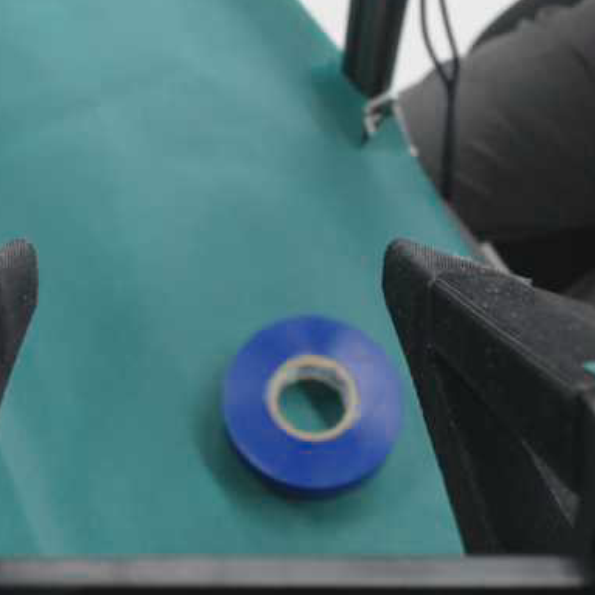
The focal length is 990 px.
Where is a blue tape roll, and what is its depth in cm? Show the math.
Pixel: (310, 464)
Endpoints: (312, 316), (312, 495)
Apparent span = 495 - 316 = 179 px
Real span: about 7.7 cm
Depth = focal length * real span / apparent span = 990 * 7.7 / 179 = 42.6 cm
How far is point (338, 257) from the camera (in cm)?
46.7
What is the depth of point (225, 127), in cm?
50.9
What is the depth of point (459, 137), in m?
0.818
